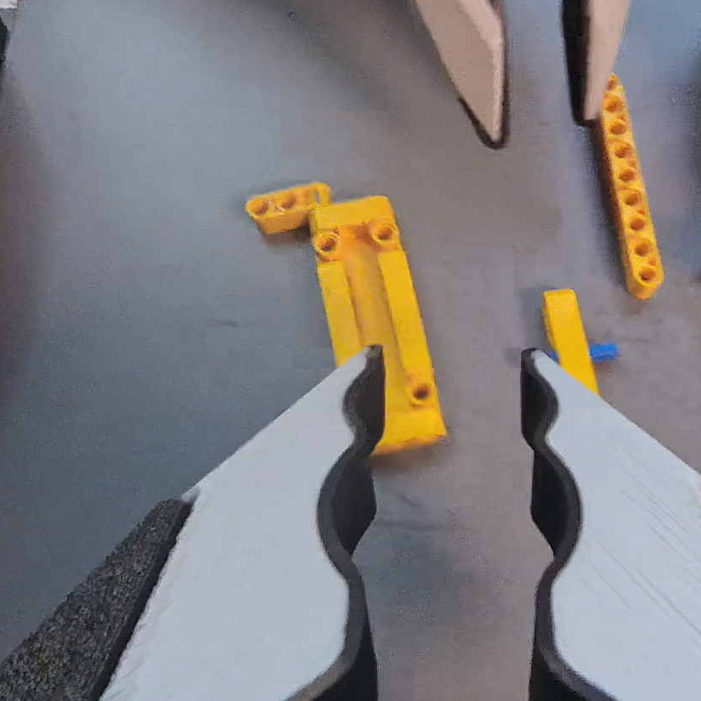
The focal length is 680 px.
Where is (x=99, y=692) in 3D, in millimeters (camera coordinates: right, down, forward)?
(-24, 35, 70)

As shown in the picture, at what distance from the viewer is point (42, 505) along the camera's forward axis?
0.621 feet

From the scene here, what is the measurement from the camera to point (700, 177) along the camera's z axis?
0.647ft

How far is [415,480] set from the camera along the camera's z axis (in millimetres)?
176

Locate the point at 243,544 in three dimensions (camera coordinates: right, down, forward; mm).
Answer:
(-13, 25, 87)

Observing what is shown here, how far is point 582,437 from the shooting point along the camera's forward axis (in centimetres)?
10.2

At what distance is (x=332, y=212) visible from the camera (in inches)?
7.92

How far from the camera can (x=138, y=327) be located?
8.09 inches

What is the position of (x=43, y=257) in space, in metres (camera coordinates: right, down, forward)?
(-0.085, -0.025, 0.218)

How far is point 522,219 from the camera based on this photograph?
201 mm

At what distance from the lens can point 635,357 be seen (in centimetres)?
17.9

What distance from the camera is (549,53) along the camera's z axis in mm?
222
